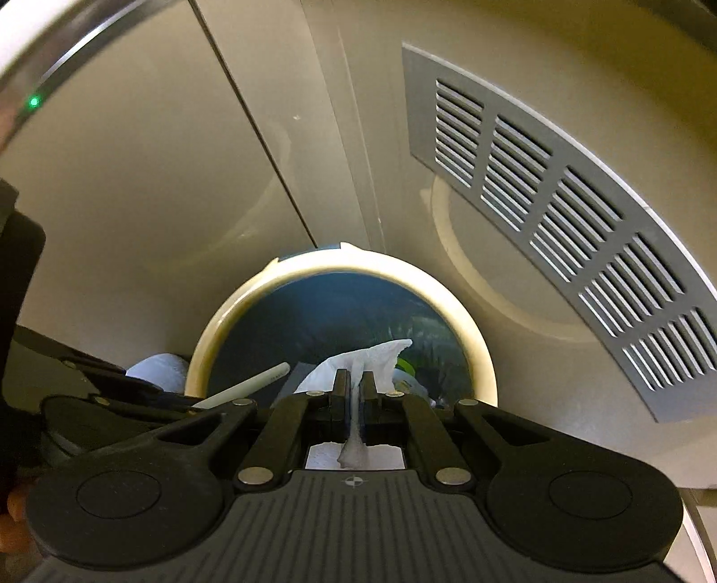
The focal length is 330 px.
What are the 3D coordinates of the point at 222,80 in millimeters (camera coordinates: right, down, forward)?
(-90, -147, 176)

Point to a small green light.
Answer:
(34, 102)

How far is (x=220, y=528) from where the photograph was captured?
4.1 cm

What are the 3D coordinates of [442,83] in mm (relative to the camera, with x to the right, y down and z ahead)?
(46, -117, 149)

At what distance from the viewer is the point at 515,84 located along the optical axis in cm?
11.1

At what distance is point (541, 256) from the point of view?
6.93 inches

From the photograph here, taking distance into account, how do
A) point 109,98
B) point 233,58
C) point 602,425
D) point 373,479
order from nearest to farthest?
1. point 373,479
2. point 109,98
3. point 233,58
4. point 602,425

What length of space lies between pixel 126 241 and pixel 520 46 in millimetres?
279

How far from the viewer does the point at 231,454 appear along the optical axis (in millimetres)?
70

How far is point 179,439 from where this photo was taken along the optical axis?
6.9 centimetres

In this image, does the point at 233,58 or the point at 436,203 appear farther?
the point at 436,203

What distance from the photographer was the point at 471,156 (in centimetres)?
17.4

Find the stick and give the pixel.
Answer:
(250,385)

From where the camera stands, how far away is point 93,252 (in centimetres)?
19.8

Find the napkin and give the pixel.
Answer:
[376,354]

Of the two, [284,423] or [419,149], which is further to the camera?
[419,149]

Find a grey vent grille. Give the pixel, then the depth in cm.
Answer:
(560, 224), 14.5 cm

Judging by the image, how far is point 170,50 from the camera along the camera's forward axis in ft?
0.448

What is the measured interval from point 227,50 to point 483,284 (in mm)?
263

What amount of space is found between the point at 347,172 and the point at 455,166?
0.152 meters

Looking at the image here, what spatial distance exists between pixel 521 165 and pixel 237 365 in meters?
0.294
